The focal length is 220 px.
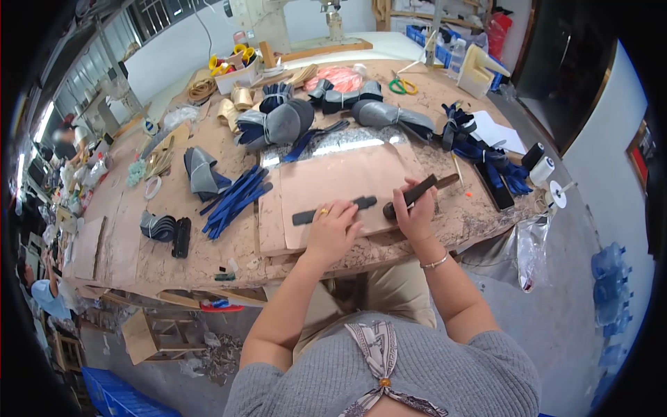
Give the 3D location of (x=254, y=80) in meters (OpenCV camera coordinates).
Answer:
(-0.319, -0.494, 0.694)

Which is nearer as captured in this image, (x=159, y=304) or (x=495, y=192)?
(x=495, y=192)

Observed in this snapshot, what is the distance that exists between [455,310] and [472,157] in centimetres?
40.8

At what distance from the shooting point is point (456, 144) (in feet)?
1.634

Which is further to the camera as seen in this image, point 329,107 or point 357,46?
point 357,46

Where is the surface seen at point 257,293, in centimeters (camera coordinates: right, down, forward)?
(-28.4, 31.9, 70.3)

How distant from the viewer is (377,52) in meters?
0.780

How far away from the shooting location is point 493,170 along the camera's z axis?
0.447 metres

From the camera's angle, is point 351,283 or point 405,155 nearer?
point 405,155

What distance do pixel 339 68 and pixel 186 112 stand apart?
0.629 m

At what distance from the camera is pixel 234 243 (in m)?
0.447

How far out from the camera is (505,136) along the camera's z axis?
496 millimetres

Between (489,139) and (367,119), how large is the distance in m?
0.377

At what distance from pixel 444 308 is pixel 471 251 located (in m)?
0.396

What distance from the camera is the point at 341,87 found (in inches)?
25.91

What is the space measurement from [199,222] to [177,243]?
8.6cm

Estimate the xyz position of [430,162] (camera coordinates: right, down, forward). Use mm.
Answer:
(250, -114, 515)

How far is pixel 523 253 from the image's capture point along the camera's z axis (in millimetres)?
437

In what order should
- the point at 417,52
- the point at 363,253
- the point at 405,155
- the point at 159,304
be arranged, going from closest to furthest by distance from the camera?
the point at 363,253 < the point at 405,155 < the point at 417,52 < the point at 159,304

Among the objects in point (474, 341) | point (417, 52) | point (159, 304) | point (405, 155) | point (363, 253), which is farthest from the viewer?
point (159, 304)

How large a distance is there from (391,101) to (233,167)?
54.0 cm

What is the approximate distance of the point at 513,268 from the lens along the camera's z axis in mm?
461

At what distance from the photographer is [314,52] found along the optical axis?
79.7cm
